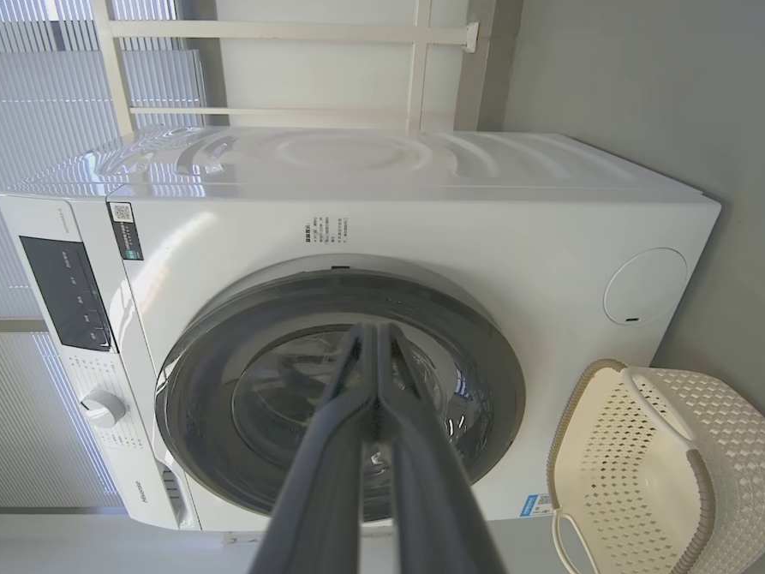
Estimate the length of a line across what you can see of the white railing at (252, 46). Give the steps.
Actual span ≈ 81.4 cm
Edge pixels: (99, 46), (475, 46)
Span in the image = 475 − 99 = 376 px
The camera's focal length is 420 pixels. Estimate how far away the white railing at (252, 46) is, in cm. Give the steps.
Distance from the camera = focal length × actual span ÷ span in the image = 420 × 81.4 ÷ 376 = 90.9 cm
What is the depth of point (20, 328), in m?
1.190
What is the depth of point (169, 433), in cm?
52.0
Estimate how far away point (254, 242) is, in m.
0.442
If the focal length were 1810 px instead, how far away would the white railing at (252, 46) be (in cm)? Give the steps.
Distance from the camera = focal length × actual span ÷ span in the image = 1810 × 81.4 ÷ 376 = 391.8 cm
